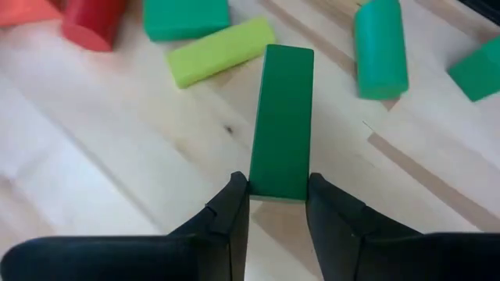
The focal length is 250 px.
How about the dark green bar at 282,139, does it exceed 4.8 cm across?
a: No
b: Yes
a
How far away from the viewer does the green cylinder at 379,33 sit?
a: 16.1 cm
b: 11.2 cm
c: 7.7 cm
a
